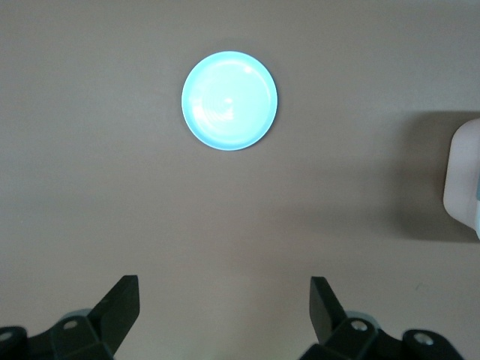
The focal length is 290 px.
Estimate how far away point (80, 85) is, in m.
0.591
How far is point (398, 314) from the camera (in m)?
0.622
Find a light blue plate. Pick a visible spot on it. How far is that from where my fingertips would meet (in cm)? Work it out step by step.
Where the fingertips would meet: at (224, 293), depth ≈ 16.4 cm
Light blue plate: at (229, 95), depth ≈ 56.7 cm
Ahead = object depth - fingertip depth = 56.7 - 16.4 = 40.3 cm
Right of the fingertips ≈ -1.6 cm
Down from the fingertips ≈ -23.3 cm
Straight-line distance = sqrt(ahead^2 + right^2 + down^2) = sqrt(40.3^2 + (-1.6)^2 + (-23.3)^2) = 46.6 cm
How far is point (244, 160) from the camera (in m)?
0.592
